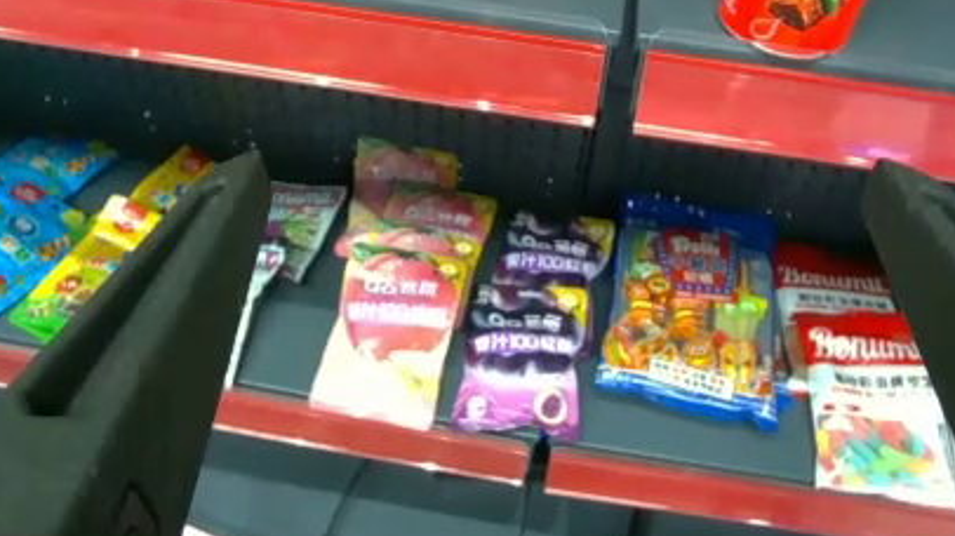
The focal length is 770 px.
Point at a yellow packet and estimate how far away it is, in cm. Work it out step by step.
Location: (125, 219)
Endpoints: (30, 332), (139, 205)
Size in pixels = √((139 - 30)² + (332 - 205)²) = 167 px
True size ≈ 15.4 cm
Depth = focal length · true size / size in pixels = 770 · 15.4 / 167 = 71.0 cm
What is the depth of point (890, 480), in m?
0.650
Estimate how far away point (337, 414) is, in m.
0.655
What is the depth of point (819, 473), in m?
0.658
